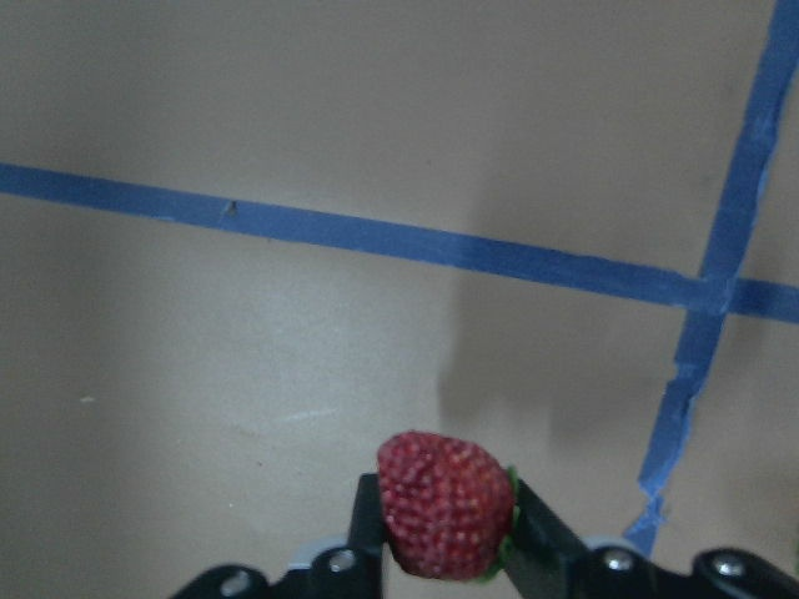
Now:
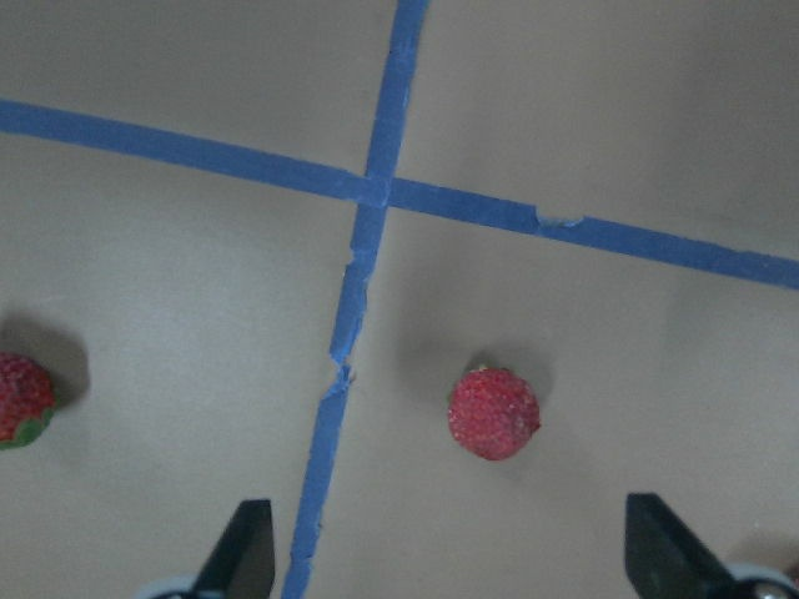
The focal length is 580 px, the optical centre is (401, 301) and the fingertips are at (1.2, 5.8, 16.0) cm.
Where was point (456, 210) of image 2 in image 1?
out of view
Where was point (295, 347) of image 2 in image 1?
[596, 474]
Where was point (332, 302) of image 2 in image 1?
[647, 424]
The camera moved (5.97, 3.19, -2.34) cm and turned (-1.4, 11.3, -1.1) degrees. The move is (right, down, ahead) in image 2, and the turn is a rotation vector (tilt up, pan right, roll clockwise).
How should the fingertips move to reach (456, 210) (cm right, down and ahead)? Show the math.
In image 1: out of view, so can't triangulate
Depth by eye ~ 19.3 cm
Right of the camera = (x - centre x) * depth / focal length = (456 - 401) * 19.3 / 580 = 1.8 cm
Down from the camera = (y - centre y) * depth / focal length = (210 - 301) * 19.3 / 580 = -3.0 cm
From the fingertips = (right, down, depth) - fingertips = (1.8, -3.0, 19.3) - (1.2, 5.8, 16.0) = (0.6, -8.8, 3.3) cm
Between the fingers? no
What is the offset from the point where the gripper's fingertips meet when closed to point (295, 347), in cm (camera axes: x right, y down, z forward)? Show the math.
In image 1: (596, 474)
Lens distortion: small
With the camera's turn undone = (596, 474) rotated by (1.4, -11.3, 1.1) degrees = (471, 454)
Shift in x = 471 - 295 = 176 px
Pixels from centre = 471 - 401 = 70 px
Depth = (focal length * move right - pixels from centre * move ahead) / shift = (580 * 5.97 - 70 * (-2.34)) / 176 = (3462.6 - (-163.8)) / 176 = 3626.4 / 176 = 20.6 cm
Right of the camera = (x - centre x) * depth / focal length = (295 - 401) * 20.6 / 580 = -3.8 cm
Down from the camera = (y - centre y) * depth / focal length = (347 - 301) * 20.6 / 580 = 1.6 cm
From the fingertips = (right, down, depth) - fingertips = (-3.8, 1.6, 20.6) - (1.2, 5.8, 16.0) = (-5.0, -4.2, 4.6) cm
Between the fingers? no
